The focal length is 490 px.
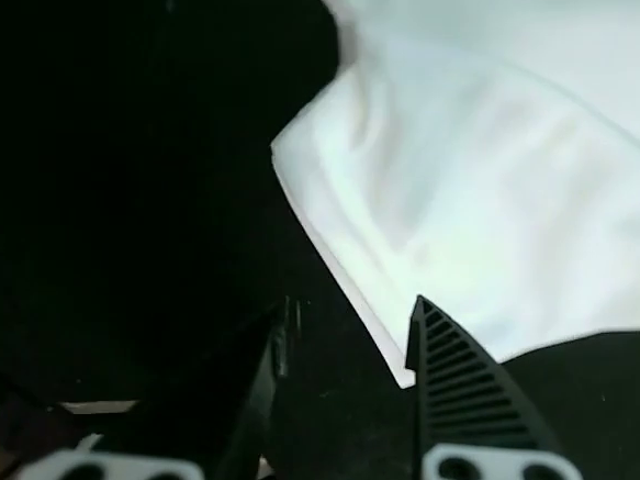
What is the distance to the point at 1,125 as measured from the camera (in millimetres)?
149

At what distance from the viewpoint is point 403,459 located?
21.2 cm

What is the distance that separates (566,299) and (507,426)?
9.1cm

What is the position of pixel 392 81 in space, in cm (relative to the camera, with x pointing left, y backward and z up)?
(-1.9, -13.1, 4.2)

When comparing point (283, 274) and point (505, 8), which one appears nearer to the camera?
point (505, 8)

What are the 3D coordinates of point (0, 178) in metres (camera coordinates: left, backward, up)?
(0.101, -0.159, 0.019)

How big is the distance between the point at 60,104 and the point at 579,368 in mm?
190

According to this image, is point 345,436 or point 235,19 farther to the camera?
point 345,436

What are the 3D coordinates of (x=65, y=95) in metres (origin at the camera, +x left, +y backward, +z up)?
(0.072, -0.142, 0.041)

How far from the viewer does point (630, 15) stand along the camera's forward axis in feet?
0.383

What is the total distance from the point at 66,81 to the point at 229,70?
0.153 ft

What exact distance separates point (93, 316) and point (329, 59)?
12.8 cm

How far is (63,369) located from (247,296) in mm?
90

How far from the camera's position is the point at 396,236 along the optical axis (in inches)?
6.15

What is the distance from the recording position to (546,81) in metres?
0.127

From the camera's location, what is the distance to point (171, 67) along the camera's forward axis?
0.135 meters

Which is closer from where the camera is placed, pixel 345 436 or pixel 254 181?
pixel 254 181

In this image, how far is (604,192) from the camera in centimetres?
14.2

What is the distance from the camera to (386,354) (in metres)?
0.182

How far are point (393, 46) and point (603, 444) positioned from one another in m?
0.177

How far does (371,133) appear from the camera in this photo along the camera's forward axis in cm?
13.9
